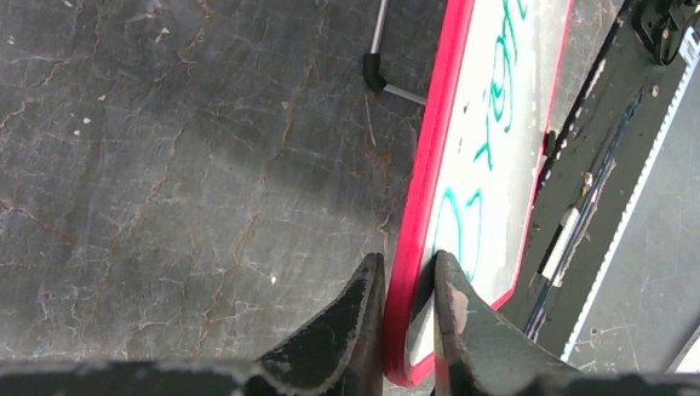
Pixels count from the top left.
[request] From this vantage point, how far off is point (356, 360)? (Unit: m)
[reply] about 0.080 m
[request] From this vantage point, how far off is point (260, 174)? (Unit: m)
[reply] about 0.320 m
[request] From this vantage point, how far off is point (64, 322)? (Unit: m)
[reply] about 0.281 m
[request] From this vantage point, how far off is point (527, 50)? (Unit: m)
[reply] about 0.216 m
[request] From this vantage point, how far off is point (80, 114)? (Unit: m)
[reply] about 0.276 m
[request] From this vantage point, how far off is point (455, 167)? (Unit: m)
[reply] about 0.141 m
